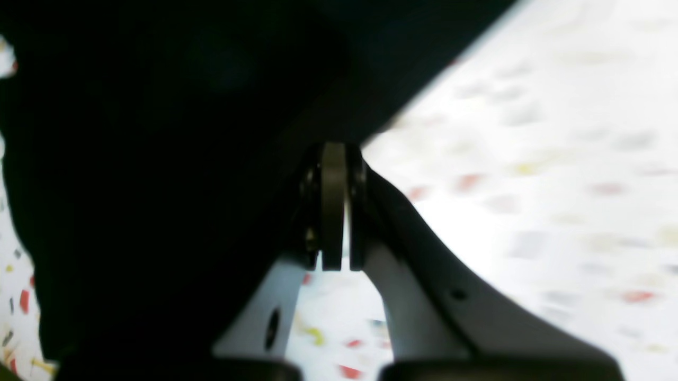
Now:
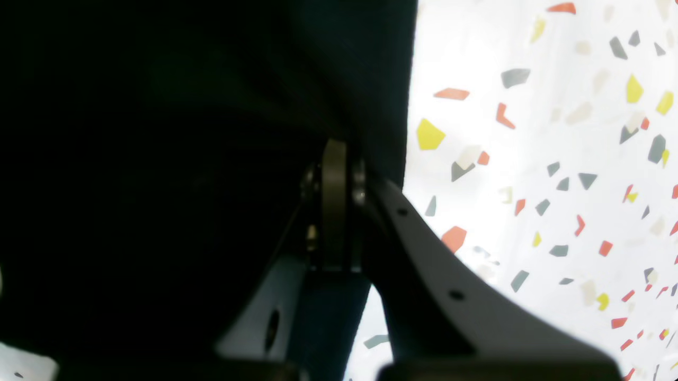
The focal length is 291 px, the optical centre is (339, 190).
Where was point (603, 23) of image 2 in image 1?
out of view
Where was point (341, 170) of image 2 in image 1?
on the gripper
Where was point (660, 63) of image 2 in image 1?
out of view
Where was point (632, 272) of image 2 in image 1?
out of view
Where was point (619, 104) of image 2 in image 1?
out of view
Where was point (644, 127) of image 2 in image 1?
out of view
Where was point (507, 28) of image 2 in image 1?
out of view
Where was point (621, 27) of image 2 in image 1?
out of view
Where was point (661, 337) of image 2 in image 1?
out of view
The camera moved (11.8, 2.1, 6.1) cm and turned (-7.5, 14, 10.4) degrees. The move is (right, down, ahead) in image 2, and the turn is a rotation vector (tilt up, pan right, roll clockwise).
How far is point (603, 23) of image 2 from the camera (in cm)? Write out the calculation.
Match in image 1: out of view, so can't triangulate
Estimated depth ≈ 11.0 cm
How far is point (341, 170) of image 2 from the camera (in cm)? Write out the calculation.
Match in image 1: it moves with the camera, so can't triangulate
Estimated depth ≈ 9.3 cm
